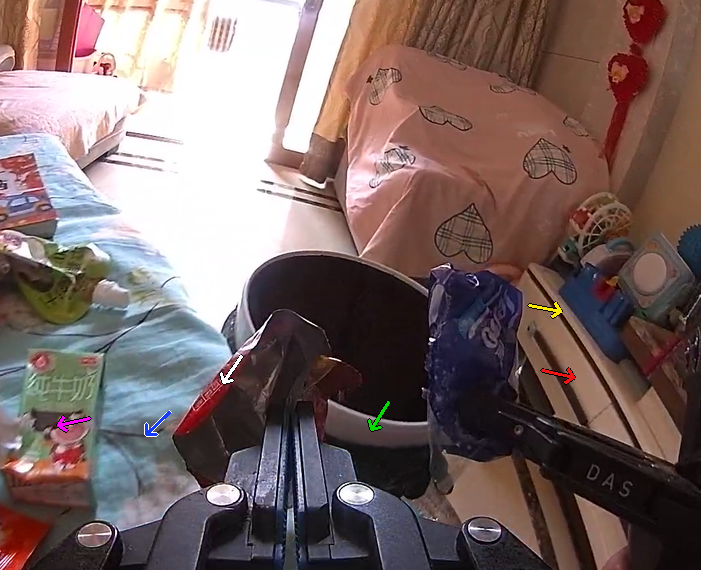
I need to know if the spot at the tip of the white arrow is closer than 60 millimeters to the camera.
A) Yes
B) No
B
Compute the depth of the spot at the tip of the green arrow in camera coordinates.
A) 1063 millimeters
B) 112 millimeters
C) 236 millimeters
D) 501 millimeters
C
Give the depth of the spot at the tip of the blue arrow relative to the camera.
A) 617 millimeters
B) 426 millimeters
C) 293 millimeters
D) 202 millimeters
D
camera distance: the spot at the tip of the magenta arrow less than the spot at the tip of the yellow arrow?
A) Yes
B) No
A
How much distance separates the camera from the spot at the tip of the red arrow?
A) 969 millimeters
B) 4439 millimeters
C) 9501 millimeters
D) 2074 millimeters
A
